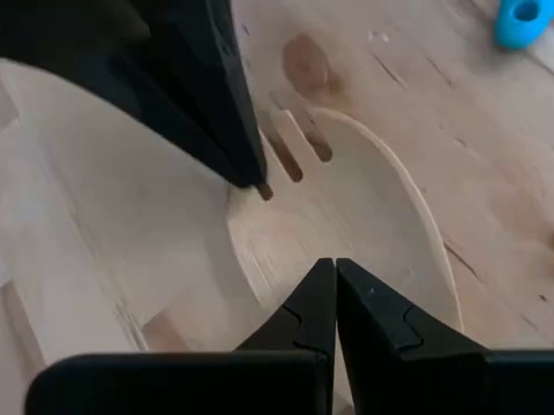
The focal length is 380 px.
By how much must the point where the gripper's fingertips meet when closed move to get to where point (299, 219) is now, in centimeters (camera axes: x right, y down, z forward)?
(-1.0, -1.4, 2.1)

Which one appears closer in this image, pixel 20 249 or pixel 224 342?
pixel 224 342

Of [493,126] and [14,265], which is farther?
[14,265]

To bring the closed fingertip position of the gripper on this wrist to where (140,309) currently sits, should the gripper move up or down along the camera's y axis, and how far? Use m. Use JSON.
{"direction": "down", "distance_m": 0.021}

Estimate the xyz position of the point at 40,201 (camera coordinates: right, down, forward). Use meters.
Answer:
(-0.108, -0.003, 0.179)

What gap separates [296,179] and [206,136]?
1.46 inches

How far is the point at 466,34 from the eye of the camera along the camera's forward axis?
0.123m

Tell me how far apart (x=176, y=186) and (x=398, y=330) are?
11.3cm

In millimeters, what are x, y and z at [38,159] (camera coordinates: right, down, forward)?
(-113, -23, 184)

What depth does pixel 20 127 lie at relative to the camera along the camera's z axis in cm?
19.4

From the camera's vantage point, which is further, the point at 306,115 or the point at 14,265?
the point at 14,265

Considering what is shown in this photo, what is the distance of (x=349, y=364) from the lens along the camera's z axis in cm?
8.6

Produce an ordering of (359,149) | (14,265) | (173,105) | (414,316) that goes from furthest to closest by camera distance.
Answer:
(14,265) → (359,149) → (173,105) → (414,316)

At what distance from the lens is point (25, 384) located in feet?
0.529

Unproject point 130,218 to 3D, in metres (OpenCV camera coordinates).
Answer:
(-0.060, 0.004, 0.158)

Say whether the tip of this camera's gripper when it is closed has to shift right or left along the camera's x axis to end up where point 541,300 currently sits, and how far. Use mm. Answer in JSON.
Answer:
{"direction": "right", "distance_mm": 57}

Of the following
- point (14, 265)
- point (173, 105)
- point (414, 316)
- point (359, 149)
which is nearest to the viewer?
point (414, 316)

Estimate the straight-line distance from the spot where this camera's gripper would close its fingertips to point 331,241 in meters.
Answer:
0.018

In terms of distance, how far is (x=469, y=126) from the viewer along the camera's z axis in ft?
0.384

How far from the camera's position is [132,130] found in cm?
16.7

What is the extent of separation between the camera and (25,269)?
174 millimetres

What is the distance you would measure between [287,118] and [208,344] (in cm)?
8.8

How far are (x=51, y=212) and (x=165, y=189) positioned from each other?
6.1 cm

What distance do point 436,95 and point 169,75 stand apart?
0.281 feet

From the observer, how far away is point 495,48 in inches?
4.66

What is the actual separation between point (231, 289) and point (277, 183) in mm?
42

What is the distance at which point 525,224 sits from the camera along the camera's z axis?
0.106 meters
